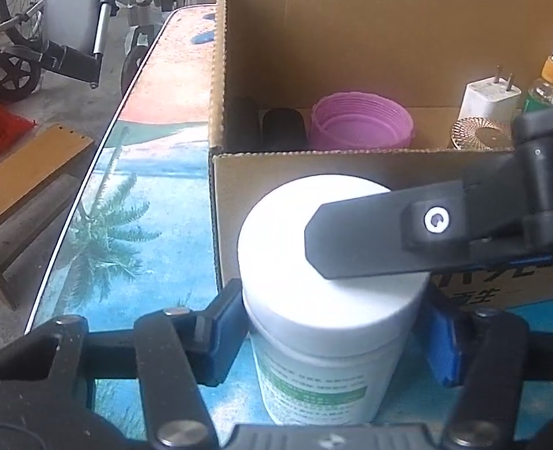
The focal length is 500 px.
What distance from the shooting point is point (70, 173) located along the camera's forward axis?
0.853m

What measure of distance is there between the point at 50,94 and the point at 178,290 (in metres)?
1.319

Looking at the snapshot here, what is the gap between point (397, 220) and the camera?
0.317 ft

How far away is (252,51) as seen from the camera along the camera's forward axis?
348 millimetres

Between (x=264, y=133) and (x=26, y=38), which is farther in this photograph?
(x=26, y=38)

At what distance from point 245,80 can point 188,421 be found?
322 millimetres

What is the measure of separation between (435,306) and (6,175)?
0.849m

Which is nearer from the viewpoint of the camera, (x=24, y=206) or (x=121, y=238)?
(x=121, y=238)

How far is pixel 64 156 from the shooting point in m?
0.820

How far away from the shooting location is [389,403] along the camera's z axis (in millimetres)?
216

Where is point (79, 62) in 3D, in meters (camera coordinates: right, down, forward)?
(-0.374, -0.291, 0.836)

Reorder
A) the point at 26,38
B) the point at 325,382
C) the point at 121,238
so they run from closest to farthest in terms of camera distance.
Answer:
the point at 325,382
the point at 121,238
the point at 26,38

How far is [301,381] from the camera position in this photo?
129 millimetres

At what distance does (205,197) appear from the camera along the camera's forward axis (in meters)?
0.319

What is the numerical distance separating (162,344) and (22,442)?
0.123ft

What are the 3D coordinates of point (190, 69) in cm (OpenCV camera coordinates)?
(-8.2, -14.3, 44.2)

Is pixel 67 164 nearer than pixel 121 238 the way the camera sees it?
No

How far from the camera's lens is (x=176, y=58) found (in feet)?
1.499

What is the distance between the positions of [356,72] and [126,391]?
0.281 meters

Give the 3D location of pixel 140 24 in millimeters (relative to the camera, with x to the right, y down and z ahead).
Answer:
(-367, -511, 1184)

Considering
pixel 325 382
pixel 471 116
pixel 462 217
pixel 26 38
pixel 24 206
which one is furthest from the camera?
pixel 26 38

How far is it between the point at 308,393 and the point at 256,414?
0.300 feet

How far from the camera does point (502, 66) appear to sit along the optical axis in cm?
37.3
